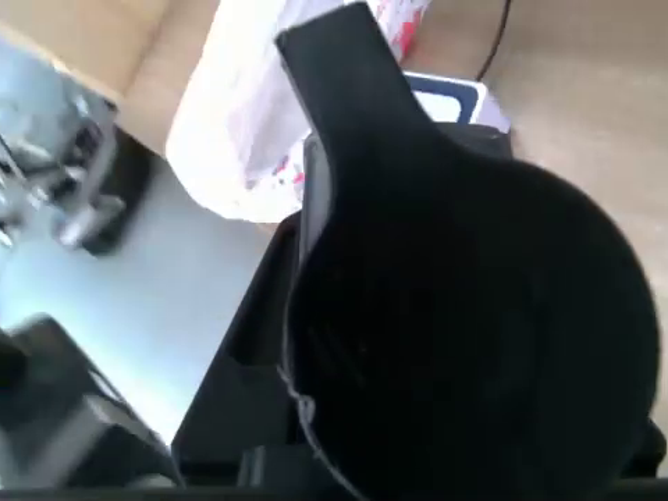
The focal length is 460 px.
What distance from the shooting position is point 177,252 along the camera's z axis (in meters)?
1.870

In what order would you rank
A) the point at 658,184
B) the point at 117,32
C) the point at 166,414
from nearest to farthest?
the point at 658,184, the point at 117,32, the point at 166,414

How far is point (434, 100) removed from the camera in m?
0.354

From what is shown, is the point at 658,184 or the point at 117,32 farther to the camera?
the point at 117,32

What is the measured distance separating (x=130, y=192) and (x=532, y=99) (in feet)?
6.386

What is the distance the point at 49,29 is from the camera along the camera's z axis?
72.6 centimetres

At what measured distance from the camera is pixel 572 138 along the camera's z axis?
36.9 cm

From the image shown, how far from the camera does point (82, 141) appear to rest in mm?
2119

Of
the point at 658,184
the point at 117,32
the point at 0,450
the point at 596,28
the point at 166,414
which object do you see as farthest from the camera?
the point at 166,414

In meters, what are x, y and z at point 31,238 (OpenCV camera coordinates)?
(-1.751, -0.068, 2.654)

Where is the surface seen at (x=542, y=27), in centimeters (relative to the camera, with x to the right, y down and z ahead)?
(19.7, -21.1, 42.1)

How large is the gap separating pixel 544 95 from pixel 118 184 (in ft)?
6.261

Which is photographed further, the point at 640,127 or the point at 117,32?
the point at 117,32

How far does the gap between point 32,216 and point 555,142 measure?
3089 millimetres

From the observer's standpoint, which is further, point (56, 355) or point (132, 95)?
point (132, 95)

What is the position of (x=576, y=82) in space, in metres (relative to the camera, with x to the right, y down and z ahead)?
(0.209, -0.144, 0.384)

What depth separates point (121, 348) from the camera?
6.099 ft

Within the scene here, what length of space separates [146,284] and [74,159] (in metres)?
0.705

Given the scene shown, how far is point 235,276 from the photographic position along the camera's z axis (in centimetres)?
165.0

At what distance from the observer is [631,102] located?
354 millimetres

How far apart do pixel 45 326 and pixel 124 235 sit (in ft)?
5.338

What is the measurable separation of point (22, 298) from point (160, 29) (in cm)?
223.1

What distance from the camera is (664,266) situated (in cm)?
30.6
